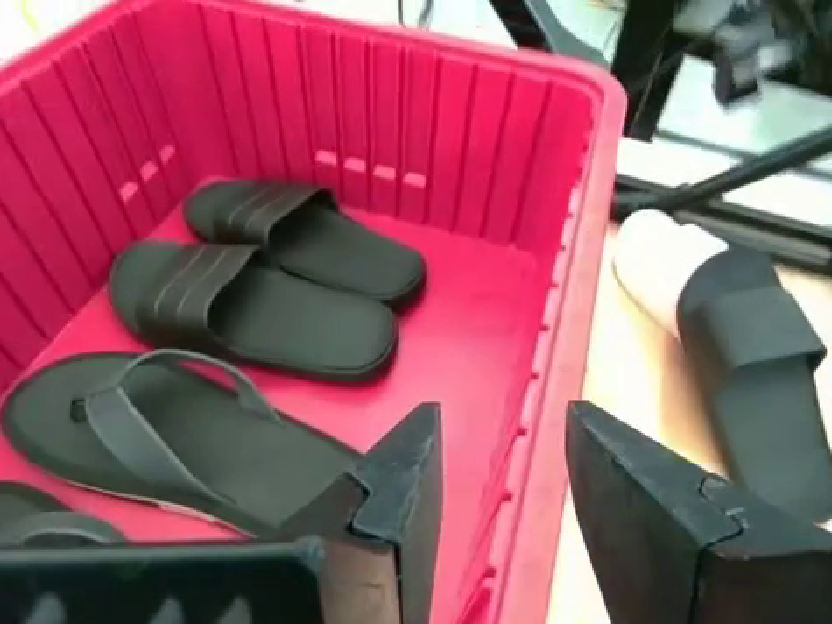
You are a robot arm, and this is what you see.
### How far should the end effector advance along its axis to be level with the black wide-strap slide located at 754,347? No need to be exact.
The remaining forward travel before the fingers are even with the black wide-strap slide located at 754,347 is 31 cm.

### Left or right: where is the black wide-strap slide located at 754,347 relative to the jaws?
The black wide-strap slide located at 754,347 is positioned to the gripper's right.

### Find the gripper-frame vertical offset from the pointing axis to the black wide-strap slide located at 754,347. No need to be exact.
The up/down offset of the black wide-strap slide located at 754,347 from the tool axis, in the gripper's own frame, is 12 cm down.

